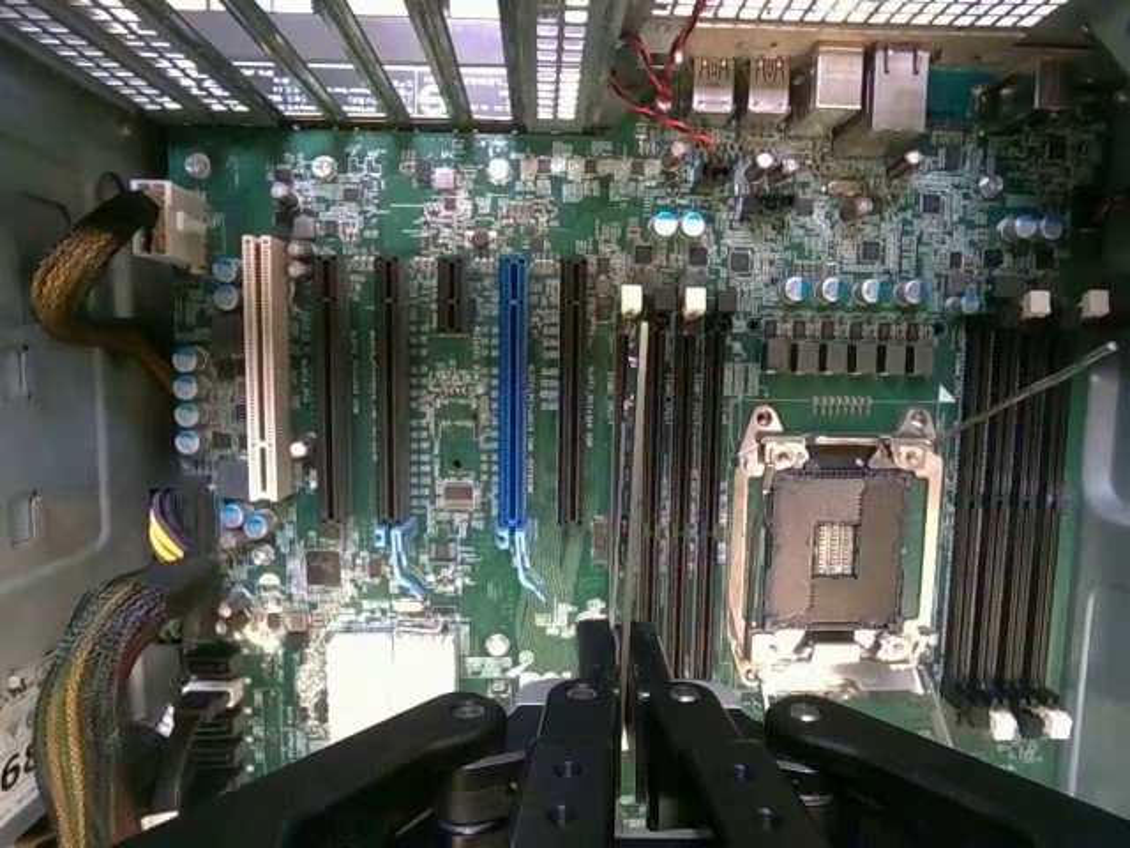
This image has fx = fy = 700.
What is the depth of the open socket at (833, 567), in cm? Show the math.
True size ≈ 8.2 cm
Opposite edges: (832, 662), (835, 436)
Size in the image = √((835 - 832)² + (662 - 436)²) = 226 px
Distance from the camera = focal length · true size / size in the image = 700 · 8.2 / 226 = 25.4 cm
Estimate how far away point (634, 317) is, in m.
0.229
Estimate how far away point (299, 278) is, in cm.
22.9
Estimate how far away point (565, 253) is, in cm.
23.8
